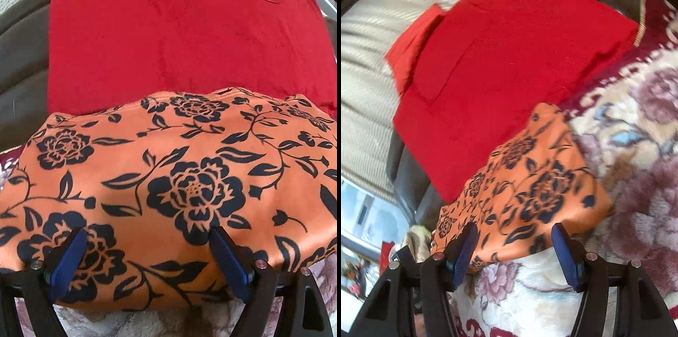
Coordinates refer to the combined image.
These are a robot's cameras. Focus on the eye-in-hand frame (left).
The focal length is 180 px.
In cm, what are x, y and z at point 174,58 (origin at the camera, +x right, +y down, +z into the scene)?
(1.7, -21.0, 28.5)

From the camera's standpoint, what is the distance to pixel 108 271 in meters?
0.09

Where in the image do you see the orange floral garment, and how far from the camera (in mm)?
(176, 185), 132 mm

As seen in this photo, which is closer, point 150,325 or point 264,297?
point 264,297

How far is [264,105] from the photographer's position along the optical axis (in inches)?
8.23

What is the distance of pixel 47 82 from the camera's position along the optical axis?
26.1cm

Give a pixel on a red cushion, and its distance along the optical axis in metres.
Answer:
[191,48], 0.281 metres

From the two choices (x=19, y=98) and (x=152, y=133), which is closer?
(x=152, y=133)

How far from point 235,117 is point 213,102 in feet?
0.16

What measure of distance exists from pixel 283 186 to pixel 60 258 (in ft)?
0.49

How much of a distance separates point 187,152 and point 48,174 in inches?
5.20

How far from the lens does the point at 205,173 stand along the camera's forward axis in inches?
5.37

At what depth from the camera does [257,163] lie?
0.13 m

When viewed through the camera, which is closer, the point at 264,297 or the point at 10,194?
the point at 264,297

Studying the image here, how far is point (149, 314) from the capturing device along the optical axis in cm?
8.9

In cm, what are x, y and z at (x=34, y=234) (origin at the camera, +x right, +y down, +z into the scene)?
(-9.3, 4.5, 8.9)

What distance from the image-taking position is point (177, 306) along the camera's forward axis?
7.9 cm

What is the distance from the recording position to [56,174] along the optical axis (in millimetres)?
138

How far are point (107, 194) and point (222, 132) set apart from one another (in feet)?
0.41
